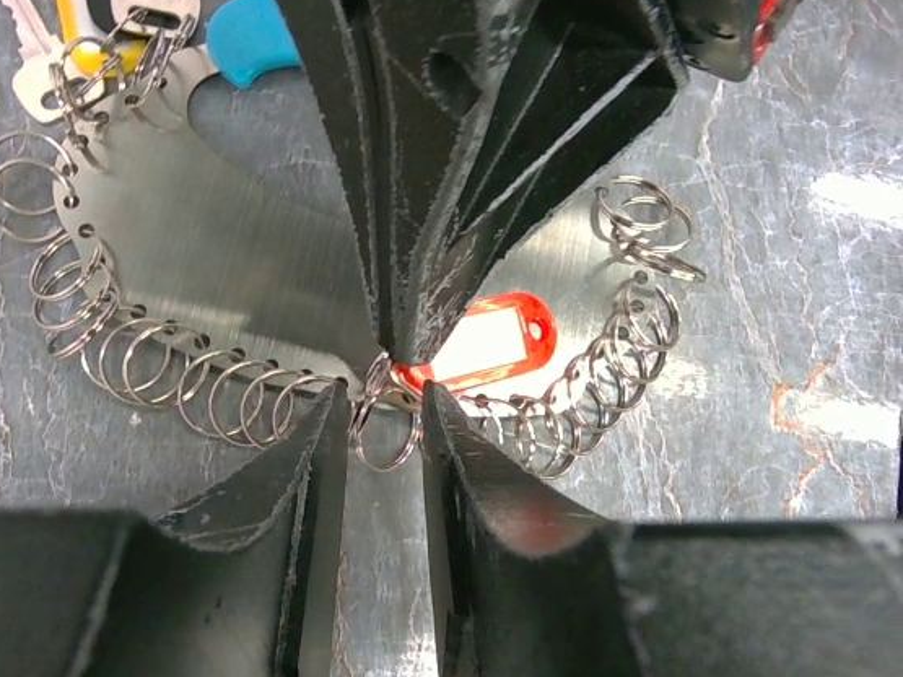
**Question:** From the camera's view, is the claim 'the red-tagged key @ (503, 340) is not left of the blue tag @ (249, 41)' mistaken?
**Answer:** no

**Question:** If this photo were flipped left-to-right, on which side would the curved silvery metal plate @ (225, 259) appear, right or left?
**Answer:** right

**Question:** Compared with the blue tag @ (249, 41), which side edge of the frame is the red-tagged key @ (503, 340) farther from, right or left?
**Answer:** left

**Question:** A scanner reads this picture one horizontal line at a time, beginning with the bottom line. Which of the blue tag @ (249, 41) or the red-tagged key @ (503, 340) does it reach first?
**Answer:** the red-tagged key

